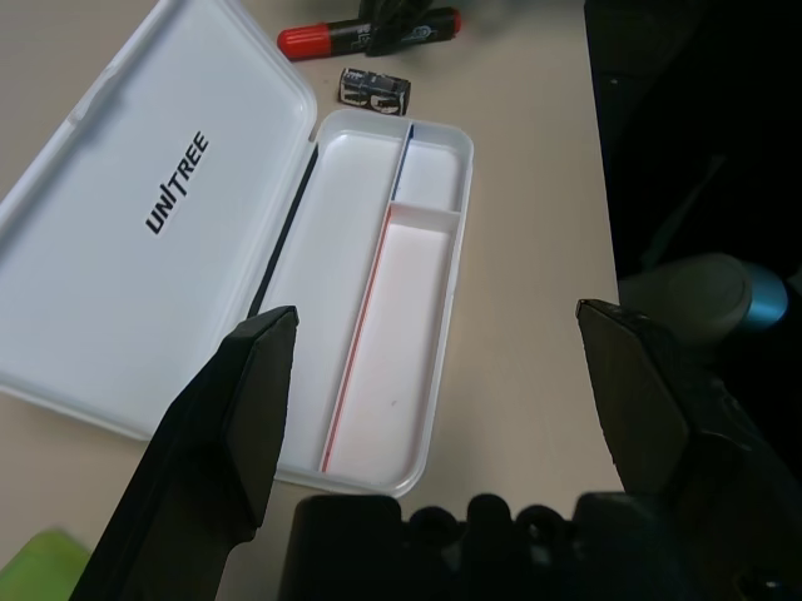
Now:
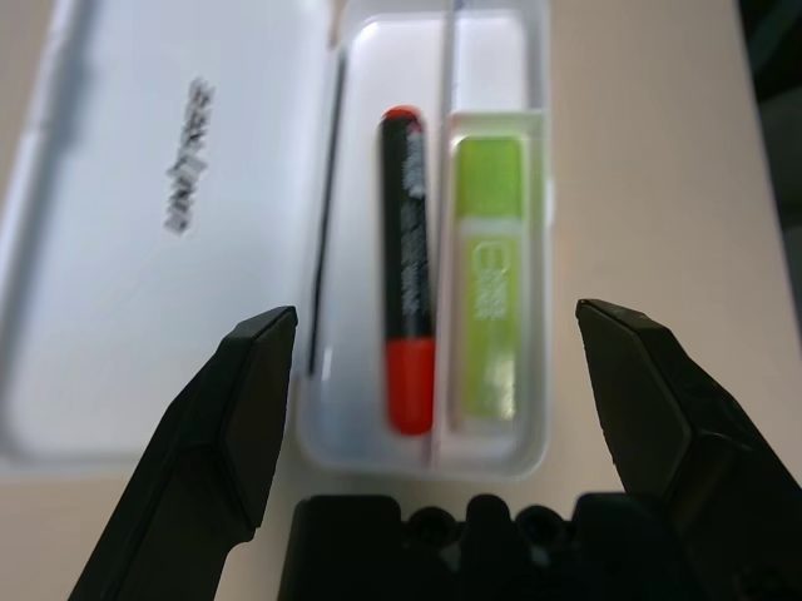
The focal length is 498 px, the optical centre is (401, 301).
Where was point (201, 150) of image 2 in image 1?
[186, 182]
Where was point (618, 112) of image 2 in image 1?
[517, 229]
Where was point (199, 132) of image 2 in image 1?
[190, 168]
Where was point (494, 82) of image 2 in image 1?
[428, 190]
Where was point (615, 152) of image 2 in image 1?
[511, 255]
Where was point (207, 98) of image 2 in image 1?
[200, 148]
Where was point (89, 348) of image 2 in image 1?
[53, 292]
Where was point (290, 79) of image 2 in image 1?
[271, 153]
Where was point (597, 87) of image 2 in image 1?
[504, 209]
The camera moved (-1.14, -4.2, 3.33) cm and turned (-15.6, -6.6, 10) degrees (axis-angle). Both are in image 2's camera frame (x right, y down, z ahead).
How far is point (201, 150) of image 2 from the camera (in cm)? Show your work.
In image 1: (186, 182)
Lens distortion: small
Corrected for the turn = (186, 182) rotated by (15.6, 6.6, -10) degrees = (204, 73)
Shift in y = 73 - 150 = -77 px
Pixels from centre = 73 - 301 = -228 px
Depth = (focal length * move down - pixels from centre * move ahead) / shift = (498 * (-4.2) - (-228) * 3.33) / (-77) = (-2091.6 - (-759.24)) / (-77) = -1332.36 / (-77) = 17.3 cm
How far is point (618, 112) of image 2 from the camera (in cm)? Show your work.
In image 1: (517, 229)
Lens distortion: small
Corrected for the turn = (517, 229) rotated by (15.6, 6.6, -10) degrees = (564, 48)
Shift in y = 48 - 112 = -64 px
Pixels from centre = 48 - 301 = -253 px
Depth = (focal length * move down - pixels from centre * move ahead) / shift = (498 * (-4.2) - (-253) * 3.33) / (-64) = (-2091.6 - (-842.49)) / (-64) = -1249.11 / (-64) = 19.5 cm
